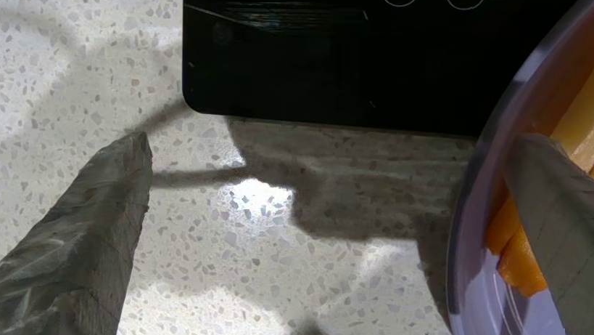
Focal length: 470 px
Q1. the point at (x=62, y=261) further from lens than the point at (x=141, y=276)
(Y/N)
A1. N

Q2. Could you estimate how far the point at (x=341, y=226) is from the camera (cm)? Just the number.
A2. 16.8

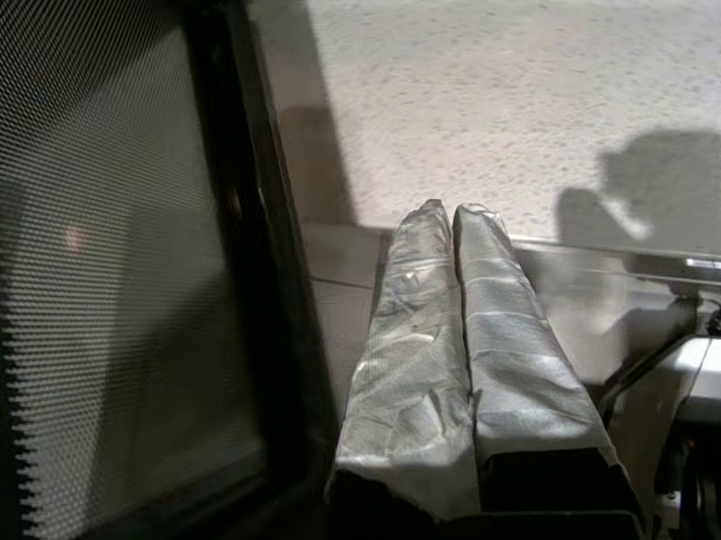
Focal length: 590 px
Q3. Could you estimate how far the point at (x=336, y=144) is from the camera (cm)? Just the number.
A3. 40.0

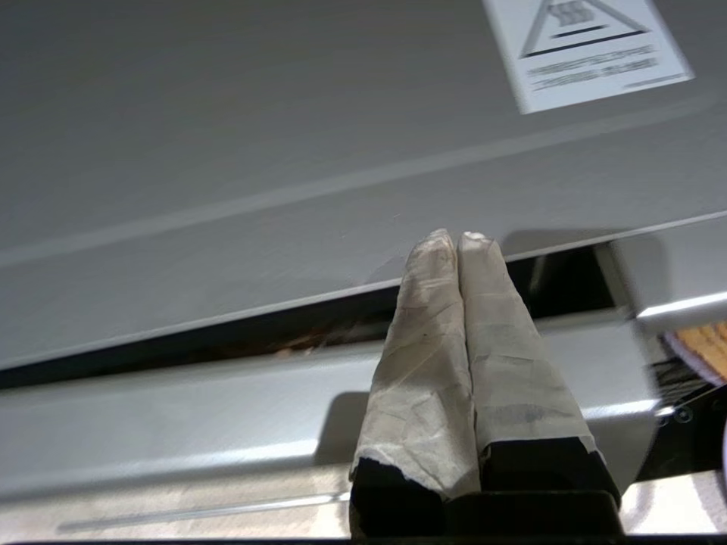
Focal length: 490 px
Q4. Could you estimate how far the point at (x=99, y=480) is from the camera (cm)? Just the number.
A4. 15.8

